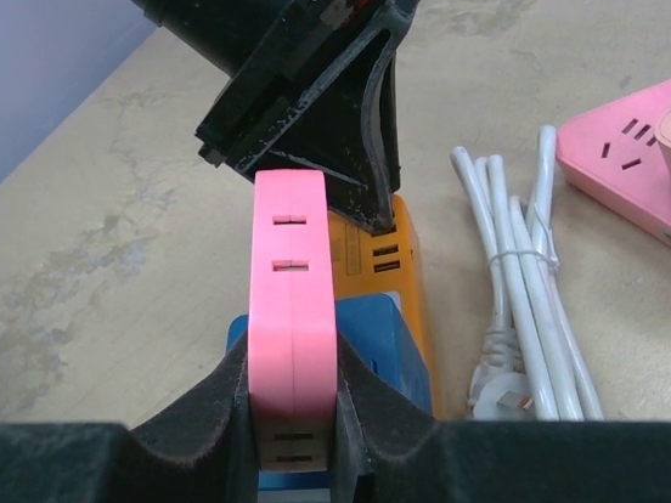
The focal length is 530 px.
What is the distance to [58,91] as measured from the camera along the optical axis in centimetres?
52.9

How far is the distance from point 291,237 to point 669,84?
8.56 inches

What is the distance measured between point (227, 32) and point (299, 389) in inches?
5.28

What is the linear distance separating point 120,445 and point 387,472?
3.1cm

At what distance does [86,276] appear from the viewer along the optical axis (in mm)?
362

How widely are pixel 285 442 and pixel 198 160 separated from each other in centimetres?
32.9

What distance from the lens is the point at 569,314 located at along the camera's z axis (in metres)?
0.243

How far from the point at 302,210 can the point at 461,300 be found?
165mm

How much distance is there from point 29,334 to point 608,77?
403 millimetres

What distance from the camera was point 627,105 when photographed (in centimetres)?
25.2

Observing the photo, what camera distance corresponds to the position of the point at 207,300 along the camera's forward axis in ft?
1.030

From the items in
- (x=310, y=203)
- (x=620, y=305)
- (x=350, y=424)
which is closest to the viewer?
(x=350, y=424)

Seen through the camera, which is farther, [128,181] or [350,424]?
[128,181]

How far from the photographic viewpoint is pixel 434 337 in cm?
25.6

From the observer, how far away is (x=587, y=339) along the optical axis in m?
0.234

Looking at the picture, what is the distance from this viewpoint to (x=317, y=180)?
0.124 meters

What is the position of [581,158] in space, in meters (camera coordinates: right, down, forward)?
(0.115, -0.044, 0.256)

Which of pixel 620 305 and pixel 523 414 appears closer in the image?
pixel 523 414

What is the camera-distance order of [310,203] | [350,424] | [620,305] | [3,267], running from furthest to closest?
1. [3,267]
2. [620,305]
3. [310,203]
4. [350,424]

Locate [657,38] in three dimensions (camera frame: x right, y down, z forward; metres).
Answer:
(0.192, -0.128, 0.329)

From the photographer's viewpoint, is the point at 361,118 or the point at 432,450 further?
the point at 361,118

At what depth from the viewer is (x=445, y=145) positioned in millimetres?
330

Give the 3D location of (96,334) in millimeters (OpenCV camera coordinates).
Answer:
(-152, 53, 326)
